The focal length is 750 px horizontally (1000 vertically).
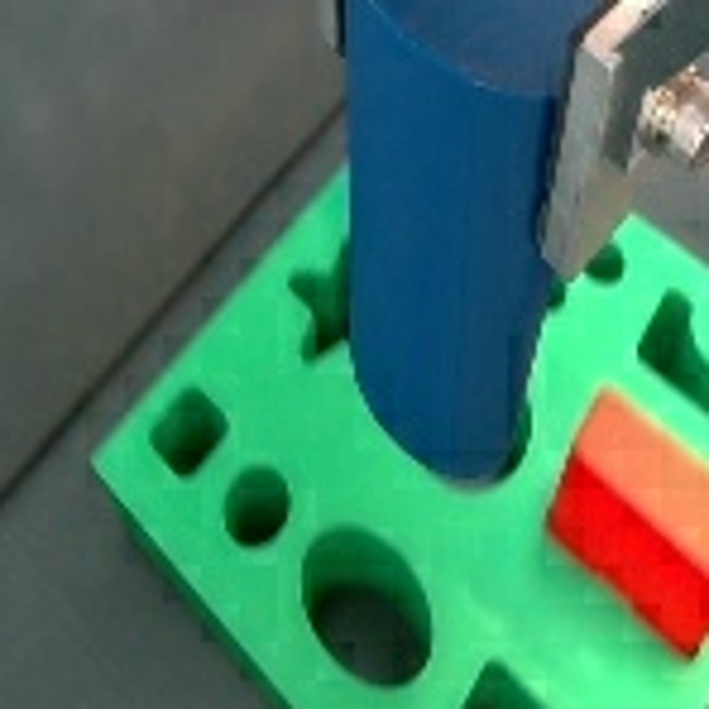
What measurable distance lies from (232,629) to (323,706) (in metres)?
0.040

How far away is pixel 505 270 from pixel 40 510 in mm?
289

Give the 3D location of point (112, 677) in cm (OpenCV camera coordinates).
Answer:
(-10.1, 10.1, 33.4)

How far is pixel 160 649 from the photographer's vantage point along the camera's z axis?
338mm

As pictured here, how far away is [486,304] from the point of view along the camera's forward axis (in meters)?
0.151

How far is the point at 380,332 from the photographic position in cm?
17.0

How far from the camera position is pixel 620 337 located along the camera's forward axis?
0.331 metres

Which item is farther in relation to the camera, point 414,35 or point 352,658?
point 352,658

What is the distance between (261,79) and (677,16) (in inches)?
13.87

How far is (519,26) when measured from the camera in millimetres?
126

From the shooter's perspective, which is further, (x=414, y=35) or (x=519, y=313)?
(x=519, y=313)

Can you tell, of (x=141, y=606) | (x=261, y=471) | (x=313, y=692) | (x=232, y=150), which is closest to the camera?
(x=313, y=692)

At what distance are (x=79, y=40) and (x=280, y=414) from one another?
0.584 feet

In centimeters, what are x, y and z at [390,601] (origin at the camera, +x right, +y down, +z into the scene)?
(1.6, 8.0, 33.6)

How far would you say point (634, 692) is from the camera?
27.0 centimetres

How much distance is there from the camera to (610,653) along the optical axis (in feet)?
0.906

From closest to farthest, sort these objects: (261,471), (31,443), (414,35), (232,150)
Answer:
(414,35) < (261,471) < (31,443) < (232,150)

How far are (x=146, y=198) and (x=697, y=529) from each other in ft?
0.945

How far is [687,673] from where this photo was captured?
0.271m

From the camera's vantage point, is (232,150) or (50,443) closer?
(50,443)

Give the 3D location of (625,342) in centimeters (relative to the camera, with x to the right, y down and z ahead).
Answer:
(12.2, -0.4, 32.9)

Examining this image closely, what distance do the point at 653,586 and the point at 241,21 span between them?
0.308m

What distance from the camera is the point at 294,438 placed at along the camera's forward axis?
31.9 cm
